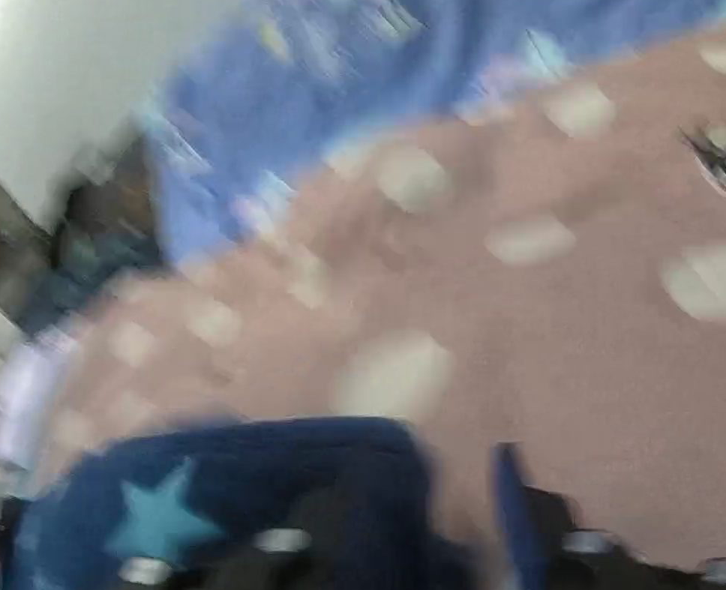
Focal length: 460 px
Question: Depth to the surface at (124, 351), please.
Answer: Approximately 76.9 cm.

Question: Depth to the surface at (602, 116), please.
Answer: Approximately 41.3 cm.

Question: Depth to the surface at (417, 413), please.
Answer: Approximately 24.5 cm.

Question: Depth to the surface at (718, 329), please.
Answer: Approximately 17.5 cm.

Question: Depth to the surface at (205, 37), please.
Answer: Approximately 103.1 cm.

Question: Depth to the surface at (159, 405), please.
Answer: Approximately 60.2 cm.

